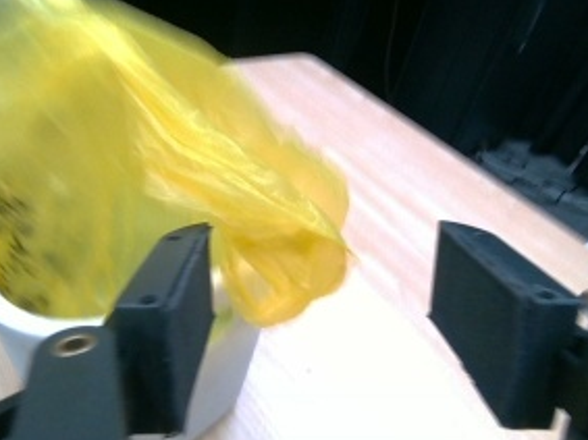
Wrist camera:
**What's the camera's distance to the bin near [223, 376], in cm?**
22.1

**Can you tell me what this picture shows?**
A robot gripper's two dark jaws are open near a crumpled, see-through yellow plastic bag that hangs over the rim of a white container on a pale surface.

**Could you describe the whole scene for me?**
A sheer yellow plastic bag sits in a white container and spills over its edge, with the dark jaws of a gripper on either side of the loose end. Underneath is a pale, pinkish surface with a light wood look. The background beyond it is very dark, with some indistinct shapes at the right.

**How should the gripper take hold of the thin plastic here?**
Pinch a gathered fold gently and lift slowly so that it doesn't tear.

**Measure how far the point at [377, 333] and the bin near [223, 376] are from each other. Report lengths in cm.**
15.5

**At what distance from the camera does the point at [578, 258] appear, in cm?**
46.8

